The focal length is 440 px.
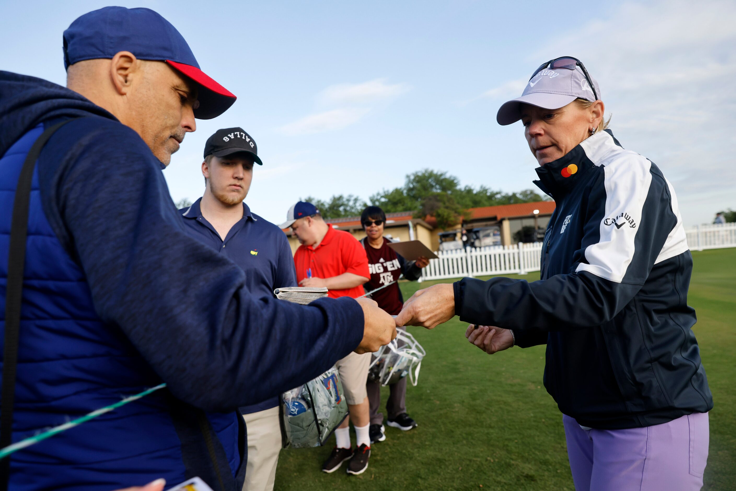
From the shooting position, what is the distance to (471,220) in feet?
160

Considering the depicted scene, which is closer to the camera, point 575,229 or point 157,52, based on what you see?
point 157,52

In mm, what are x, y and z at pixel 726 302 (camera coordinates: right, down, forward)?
(7408, 1167, 9047)

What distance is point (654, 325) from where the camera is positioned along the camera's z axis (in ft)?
5.46

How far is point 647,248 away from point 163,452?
1.65m

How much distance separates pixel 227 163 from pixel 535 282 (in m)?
2.50

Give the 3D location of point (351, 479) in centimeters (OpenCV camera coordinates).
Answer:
(-15, 202, 379)

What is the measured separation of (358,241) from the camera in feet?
15.8

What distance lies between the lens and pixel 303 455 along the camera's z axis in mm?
4316

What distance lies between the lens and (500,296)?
1606mm

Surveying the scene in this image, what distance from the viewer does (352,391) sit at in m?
4.18

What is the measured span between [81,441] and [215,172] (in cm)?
261

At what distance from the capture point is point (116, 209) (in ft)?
2.81

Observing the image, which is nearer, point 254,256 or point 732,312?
point 254,256

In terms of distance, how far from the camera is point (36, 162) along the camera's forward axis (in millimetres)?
898

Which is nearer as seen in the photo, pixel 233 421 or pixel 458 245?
pixel 233 421

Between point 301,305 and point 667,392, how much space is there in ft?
4.75

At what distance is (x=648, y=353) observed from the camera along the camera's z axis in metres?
1.64

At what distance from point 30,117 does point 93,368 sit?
0.57 metres

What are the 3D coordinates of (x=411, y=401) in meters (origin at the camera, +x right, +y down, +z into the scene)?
(0.54, 1.93, 5.42)

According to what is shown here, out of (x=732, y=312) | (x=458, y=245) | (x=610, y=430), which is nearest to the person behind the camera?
(x=610, y=430)

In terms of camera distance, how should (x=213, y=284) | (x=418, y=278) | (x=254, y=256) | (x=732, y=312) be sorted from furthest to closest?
(x=732, y=312)
(x=418, y=278)
(x=254, y=256)
(x=213, y=284)

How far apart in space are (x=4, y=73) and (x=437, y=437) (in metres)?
4.31
